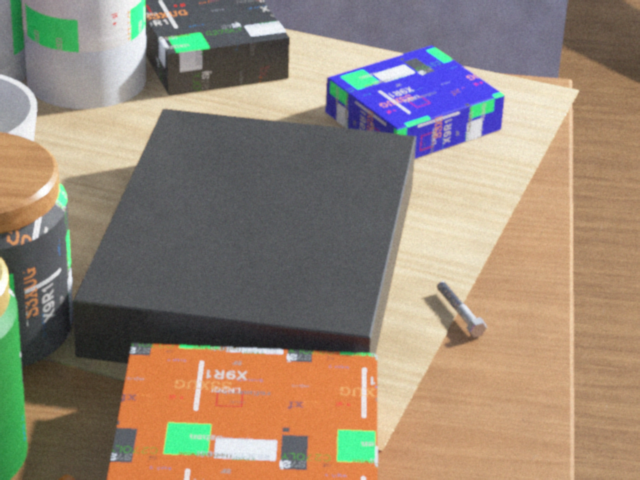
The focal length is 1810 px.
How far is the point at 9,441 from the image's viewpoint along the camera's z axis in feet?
2.71

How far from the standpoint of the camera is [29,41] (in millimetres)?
1125

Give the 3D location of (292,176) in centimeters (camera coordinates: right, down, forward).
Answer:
(-1.5, -3.5, 100.6)

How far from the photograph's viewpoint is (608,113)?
2.99 m

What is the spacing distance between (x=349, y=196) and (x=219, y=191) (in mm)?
71

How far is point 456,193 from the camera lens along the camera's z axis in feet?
3.49

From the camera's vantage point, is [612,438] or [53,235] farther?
[612,438]

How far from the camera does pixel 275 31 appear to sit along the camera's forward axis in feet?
3.80

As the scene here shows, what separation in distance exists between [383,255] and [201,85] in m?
0.26

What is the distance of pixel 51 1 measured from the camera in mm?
1093

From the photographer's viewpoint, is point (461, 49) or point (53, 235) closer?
point (53, 235)

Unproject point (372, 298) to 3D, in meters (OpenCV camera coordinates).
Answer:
(0.026, 0.029, 0.913)

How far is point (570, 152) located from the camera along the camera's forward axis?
43.75 inches

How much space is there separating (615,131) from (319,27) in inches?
56.46

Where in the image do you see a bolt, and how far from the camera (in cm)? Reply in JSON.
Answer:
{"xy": [472, 322], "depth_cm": 94.5}

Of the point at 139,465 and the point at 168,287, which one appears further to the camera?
the point at 168,287

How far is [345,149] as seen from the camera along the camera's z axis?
3.385 feet

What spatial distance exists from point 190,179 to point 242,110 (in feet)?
0.48
